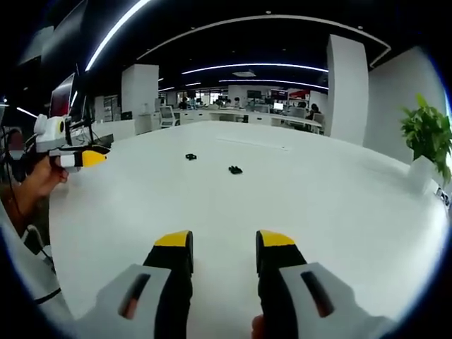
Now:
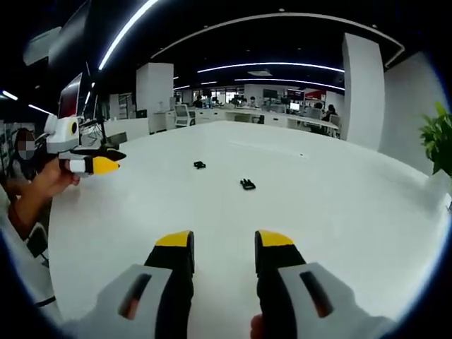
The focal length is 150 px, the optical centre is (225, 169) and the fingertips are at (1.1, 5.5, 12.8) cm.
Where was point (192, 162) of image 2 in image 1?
[183, 155]
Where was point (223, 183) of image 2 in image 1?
[214, 176]
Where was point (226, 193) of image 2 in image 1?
[217, 188]
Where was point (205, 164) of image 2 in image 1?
[196, 155]
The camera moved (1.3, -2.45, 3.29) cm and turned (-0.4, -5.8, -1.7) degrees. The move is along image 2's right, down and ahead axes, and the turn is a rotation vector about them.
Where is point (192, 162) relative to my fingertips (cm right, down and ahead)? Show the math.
Match in image 1: (183, 155)
Lens distortion: small
Corrected for the turn = (183, 155) rotated by (0.4, 5.8, 1.7) degrees = (199, 153)
Shift in y = 153 - 162 = -9 px, too small to triangulate
Estimated depth ≈ 36.0 cm
Right of the camera ≈ -8.1 cm
Down from the camera ≈ -1.6 cm
From the fingertips = (right, down, depth) - fingertips = (-8.1, -1.6, 36.0) - (1.1, 5.5, 12.8) = (-9.2, -7.1, 23.2) cm
Would closing now pinch that exact spot? no
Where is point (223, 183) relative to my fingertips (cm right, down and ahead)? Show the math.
Match in image 1: (214, 176)
Lens distortion: small
Corrected for the turn = (214, 176) rotated by (0.4, 5.8, 1.7) degrees = (229, 175)
Shift in y = 175 - 183 = -8 px, too small to triangulate
Estimated depth ≈ 27.1 cm
Right of the camera = (x - centre x) × depth / focal length = (223 - 225) × 27.1 / 150 = -0.4 cm
Down from the camera = (y - centre y) × depth / focal length = (183 - 169) × 27.1 / 150 = 2.5 cm
From the fingertips = (right, down, depth) - fingertips = (-0.4, 2.5, 27.1) - (1.1, 5.5, 12.8) = (-1.5, -3.0, 14.3) cm
Would closing now pinch that exact spot? no
